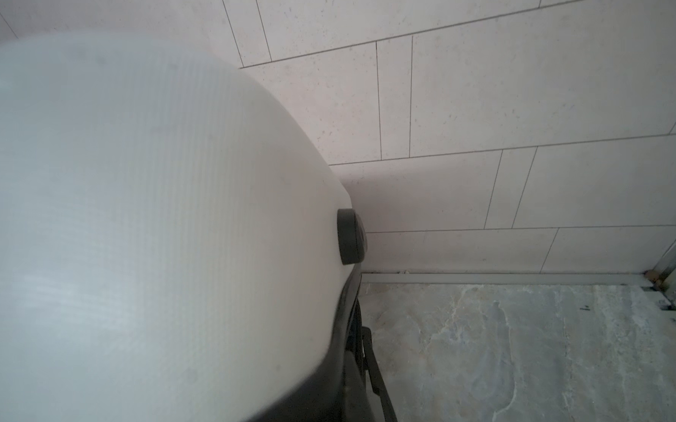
Tell me the distance from the viewpoint to pixel 426,321. Give it in centimetres.
37.3

What depth does the camera see pixel 420,368 at in centimetres?
32.7

How long would a straight line from pixel 411,5 to pixel 342,119 be in centimetres?
12.7

Tell me the distance from the camera to pixel 587,295. Give it in centimetres.
37.1

I want to know how far pixel 459,307 is from the camera. Give it in centimetres.
38.3

Next: pixel 411,5 or pixel 342,119, which is closer to the camera?
pixel 411,5

please estimate depth for pixel 424,87
Give it in centimetres.
30.6

